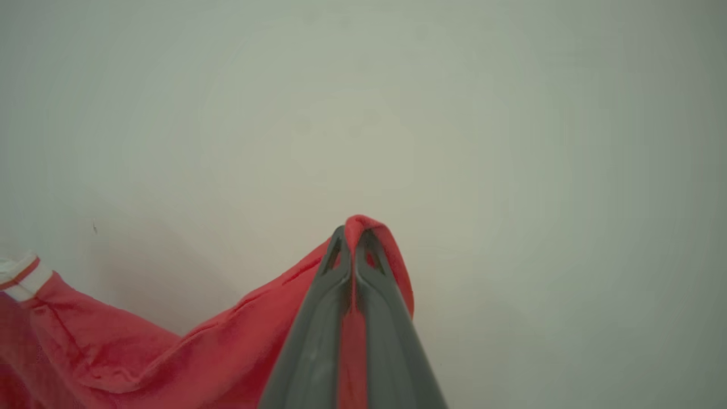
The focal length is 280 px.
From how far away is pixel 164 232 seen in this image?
0.813 feet

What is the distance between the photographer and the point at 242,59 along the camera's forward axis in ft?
0.737

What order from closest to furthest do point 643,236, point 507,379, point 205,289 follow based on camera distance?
point 643,236 < point 507,379 < point 205,289

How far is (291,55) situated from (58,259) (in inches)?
12.33

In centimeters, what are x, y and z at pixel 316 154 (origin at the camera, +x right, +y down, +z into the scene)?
(-3.7, -4.0, 22.4)

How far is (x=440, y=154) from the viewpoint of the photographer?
212mm

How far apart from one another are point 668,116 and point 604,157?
0.247ft

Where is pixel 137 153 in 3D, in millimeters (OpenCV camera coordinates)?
(-200, -46, 242)

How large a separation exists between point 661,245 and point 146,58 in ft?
1.452

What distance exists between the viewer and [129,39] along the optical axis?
0.234 meters

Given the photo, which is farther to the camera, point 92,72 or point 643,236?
point 92,72

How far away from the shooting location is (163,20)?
0.760 feet

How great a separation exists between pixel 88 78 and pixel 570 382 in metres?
0.496

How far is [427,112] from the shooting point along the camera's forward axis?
0.211m

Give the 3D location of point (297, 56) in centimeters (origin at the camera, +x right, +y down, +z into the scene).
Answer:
(-5.2, -11.9, 22.1)

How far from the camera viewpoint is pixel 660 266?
200 mm

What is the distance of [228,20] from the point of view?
0.231 metres

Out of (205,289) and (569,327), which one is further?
(205,289)

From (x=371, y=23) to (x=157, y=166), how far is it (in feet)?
0.725

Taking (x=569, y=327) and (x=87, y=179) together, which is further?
(x=87, y=179)

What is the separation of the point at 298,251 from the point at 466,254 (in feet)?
0.445

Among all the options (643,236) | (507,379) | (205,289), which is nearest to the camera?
(643,236)

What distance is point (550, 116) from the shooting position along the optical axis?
8.09 inches
